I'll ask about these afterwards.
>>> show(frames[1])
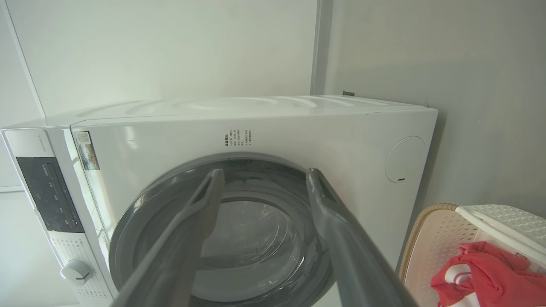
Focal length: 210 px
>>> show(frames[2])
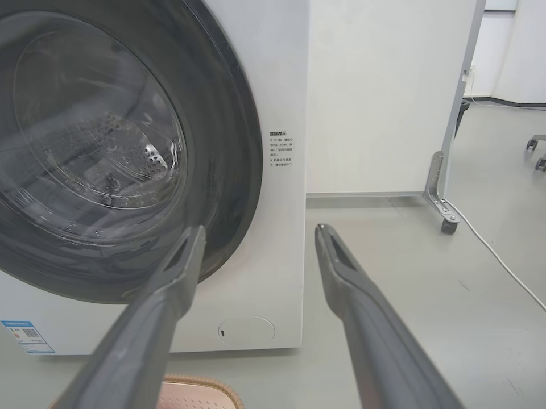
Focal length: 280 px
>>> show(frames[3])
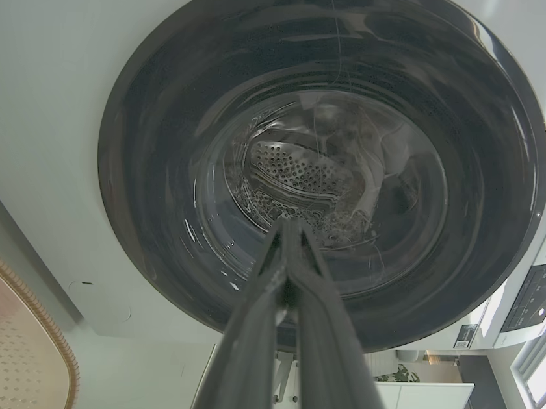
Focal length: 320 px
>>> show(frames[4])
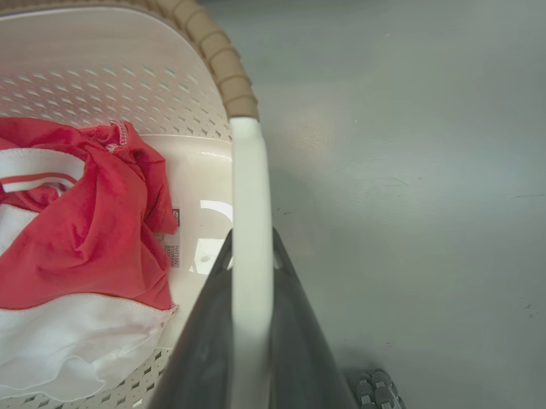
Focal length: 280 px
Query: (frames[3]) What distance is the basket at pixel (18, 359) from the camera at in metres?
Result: Around 0.396 m.
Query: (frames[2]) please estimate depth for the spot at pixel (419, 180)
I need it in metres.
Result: Somewhere near 1.015 m.
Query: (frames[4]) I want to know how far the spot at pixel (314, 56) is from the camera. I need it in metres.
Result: Maybe 0.326 m.
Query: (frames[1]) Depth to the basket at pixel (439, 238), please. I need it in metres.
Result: I'd say 0.351 m.
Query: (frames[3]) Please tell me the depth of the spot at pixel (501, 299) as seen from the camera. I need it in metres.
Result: It's 0.409 m away.
